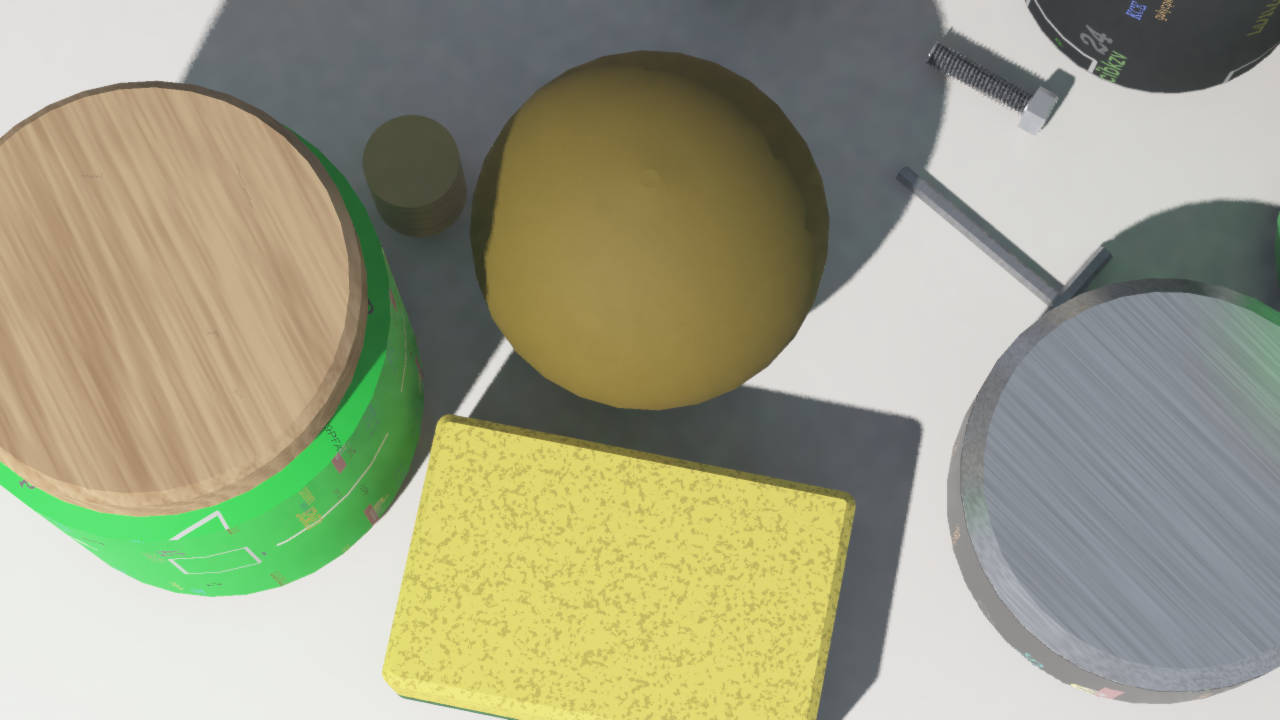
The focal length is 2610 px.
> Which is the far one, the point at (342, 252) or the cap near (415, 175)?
cap near (415, 175)
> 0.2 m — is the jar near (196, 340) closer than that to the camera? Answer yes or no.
no
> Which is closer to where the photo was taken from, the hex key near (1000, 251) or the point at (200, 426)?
point at (200, 426)
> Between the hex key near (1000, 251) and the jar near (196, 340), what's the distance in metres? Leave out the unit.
0.189
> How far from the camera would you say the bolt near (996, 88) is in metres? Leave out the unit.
0.571
